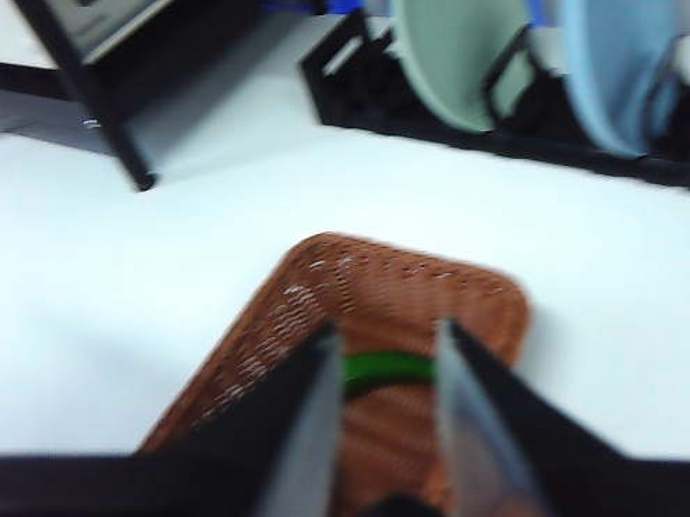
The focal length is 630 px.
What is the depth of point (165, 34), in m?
0.694
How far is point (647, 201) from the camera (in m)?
0.535
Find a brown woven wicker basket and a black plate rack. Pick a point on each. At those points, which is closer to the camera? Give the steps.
Brown woven wicker basket: pixel (386, 296), depth ≈ 47.8 cm
Black plate rack: pixel (358, 87), depth ≈ 67.1 cm
Compare the depths: 47.8 < 67.1
Closer: brown woven wicker basket
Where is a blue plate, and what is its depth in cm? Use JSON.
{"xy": [619, 7], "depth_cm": 54.8}
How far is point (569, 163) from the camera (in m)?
0.580
